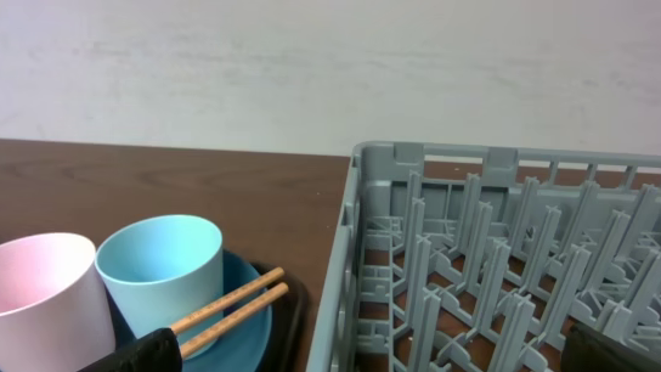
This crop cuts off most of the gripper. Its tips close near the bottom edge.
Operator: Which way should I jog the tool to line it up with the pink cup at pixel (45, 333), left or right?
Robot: Left.
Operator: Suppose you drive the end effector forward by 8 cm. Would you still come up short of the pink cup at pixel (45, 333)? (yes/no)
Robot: Yes.
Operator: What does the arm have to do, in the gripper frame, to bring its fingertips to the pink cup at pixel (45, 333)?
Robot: 18.0 cm left, 8.1 cm down and 10.1 cm forward.
